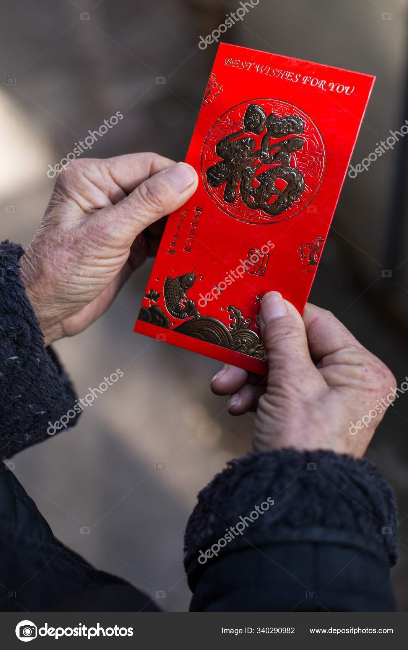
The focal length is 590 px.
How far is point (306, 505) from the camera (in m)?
0.229
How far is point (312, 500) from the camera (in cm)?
23.0
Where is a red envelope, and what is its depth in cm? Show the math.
Position in the image: (254, 201)
Edges: (194, 350), (306, 61)
Span in pixels = sqrt((306 - 194)^2 + (350 - 61)^2) = 310 px
Actual span: about 16.3 cm
Depth = focal length * actual span / span in pixels = 590 * 16.3 / 310 = 31.0 cm
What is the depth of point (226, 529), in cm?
23.7
